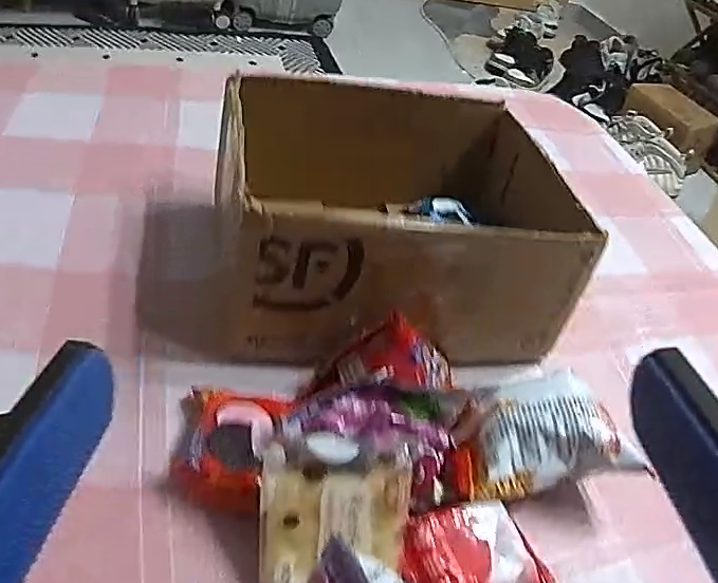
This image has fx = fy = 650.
Of the cardboard box near 410,232 and the tabletop near 19,264, the camera is closer to the cardboard box.
Of the spot at 344,208 and the spot at 170,319, the camera is closer to the spot at 170,319.
Of the spot at 217,389 and the spot at 170,515, the camera is closer to the spot at 170,515.
Of the spot at 573,487 and the spot at 114,77, the camera is closer to the spot at 573,487.
From the lens, the spot at 456,233 is about 347 mm away.
The real-world distance between the cardboard box near 410,232 and the spot at 217,389 is approximately 144 mm.
